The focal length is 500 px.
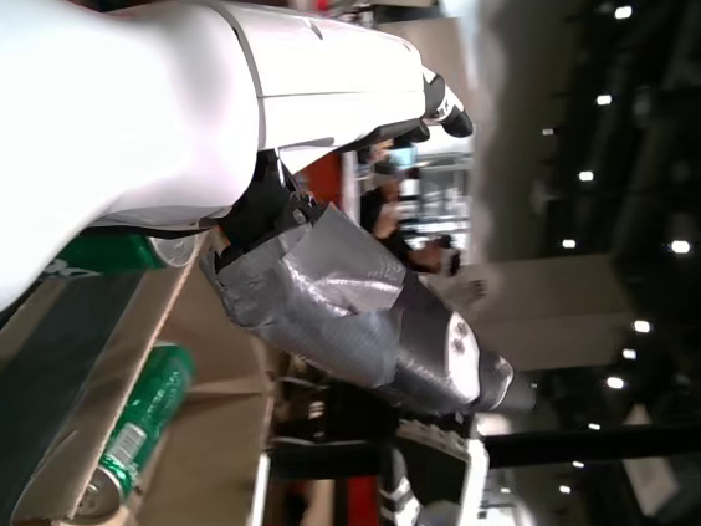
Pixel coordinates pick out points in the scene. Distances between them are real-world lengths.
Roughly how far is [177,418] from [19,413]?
0.800 ft

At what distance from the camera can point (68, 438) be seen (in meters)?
0.219

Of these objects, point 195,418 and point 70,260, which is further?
point 195,418

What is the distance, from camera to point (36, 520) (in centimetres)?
19.2

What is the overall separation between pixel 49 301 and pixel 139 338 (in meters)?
0.082

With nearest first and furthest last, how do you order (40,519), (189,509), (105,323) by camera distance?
(40,519), (105,323), (189,509)

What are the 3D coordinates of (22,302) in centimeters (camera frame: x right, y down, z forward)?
(-20.0, 2.4, 30.6)

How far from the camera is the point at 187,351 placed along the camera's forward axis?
0.438 meters

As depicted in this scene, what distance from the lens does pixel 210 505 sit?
1.280ft

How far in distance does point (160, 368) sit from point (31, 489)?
174mm

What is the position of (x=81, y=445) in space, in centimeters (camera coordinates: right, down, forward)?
(-11.7, 7.9, 21.5)

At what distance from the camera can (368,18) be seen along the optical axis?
5.952ft

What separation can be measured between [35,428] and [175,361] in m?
0.163

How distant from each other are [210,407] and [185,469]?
0.064 metres

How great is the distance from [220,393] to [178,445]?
5.8cm

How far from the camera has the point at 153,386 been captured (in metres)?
0.358

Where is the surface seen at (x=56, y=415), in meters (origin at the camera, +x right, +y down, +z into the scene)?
(-0.136, 0.071, 0.231)

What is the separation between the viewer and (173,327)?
0.419 meters

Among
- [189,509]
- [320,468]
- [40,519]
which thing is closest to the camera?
[40,519]

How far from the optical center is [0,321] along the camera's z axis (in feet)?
0.957

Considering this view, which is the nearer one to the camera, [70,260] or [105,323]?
[70,260]

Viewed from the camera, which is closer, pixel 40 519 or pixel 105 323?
pixel 40 519

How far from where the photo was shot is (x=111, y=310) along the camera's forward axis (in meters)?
0.288
